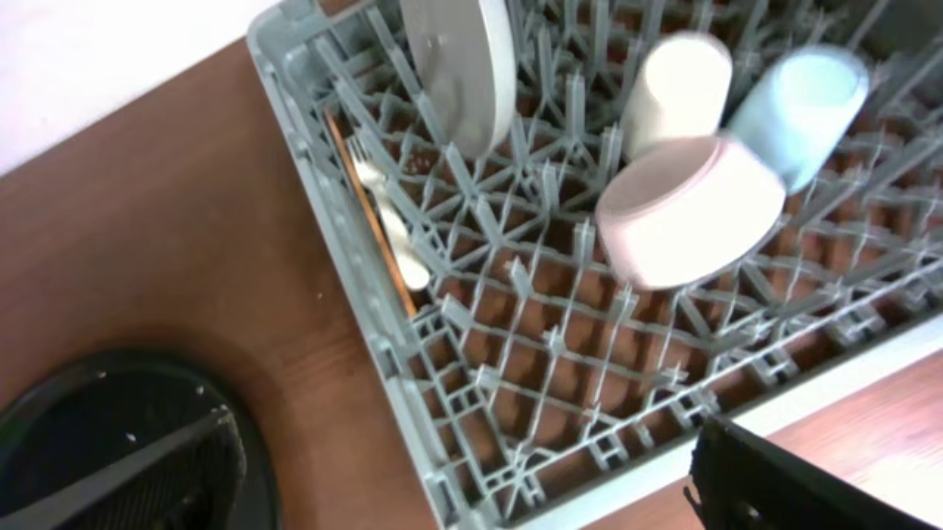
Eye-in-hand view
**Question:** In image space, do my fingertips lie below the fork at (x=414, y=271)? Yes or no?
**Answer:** Yes.

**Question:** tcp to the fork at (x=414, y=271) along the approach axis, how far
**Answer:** The fork at (x=414, y=271): 299 millimetres.

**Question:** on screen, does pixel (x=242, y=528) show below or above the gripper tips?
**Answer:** Pixel (x=242, y=528) appears below the gripper tips in the picture.

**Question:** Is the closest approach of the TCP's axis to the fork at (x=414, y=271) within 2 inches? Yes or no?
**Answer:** No.

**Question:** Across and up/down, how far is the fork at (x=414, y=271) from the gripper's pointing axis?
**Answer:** Go 47 millimetres to the left and 106 millimetres down.

